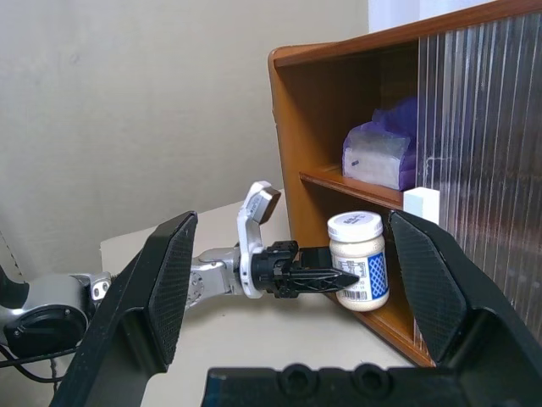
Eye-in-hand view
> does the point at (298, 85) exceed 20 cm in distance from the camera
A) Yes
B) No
A
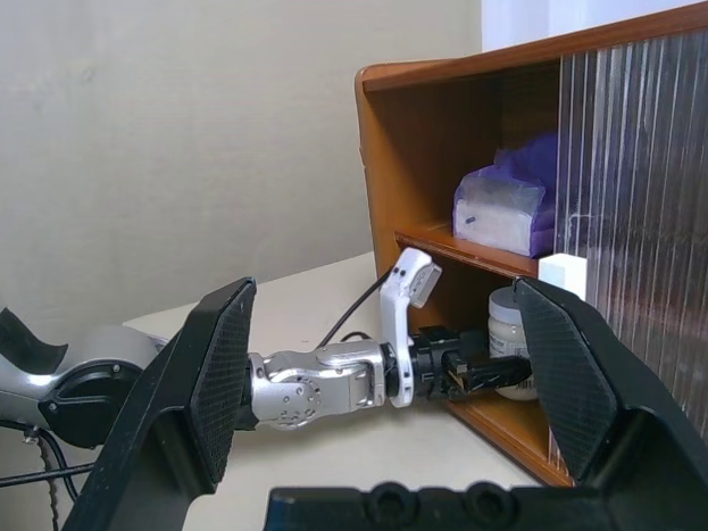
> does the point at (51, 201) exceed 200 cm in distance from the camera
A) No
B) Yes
A
